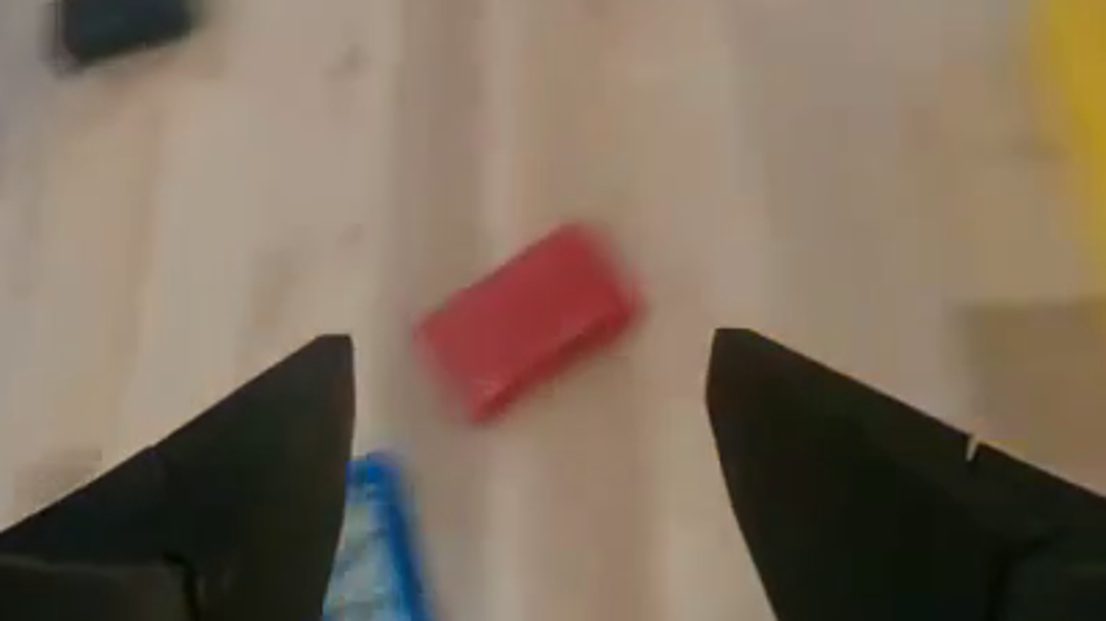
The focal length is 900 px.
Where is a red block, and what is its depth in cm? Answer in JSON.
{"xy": [522, 318], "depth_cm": 27.0}
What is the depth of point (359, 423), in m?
0.284
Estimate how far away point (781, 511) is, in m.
0.087
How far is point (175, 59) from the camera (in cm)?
37.7
